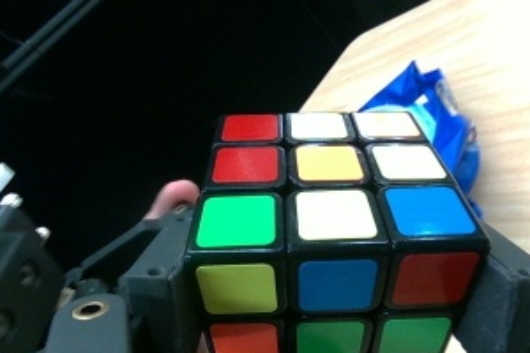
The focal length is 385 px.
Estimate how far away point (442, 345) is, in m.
0.09
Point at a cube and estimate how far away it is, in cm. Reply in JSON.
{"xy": [332, 212], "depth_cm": 7.6}
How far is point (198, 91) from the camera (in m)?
1.14
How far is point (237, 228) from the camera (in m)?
0.07
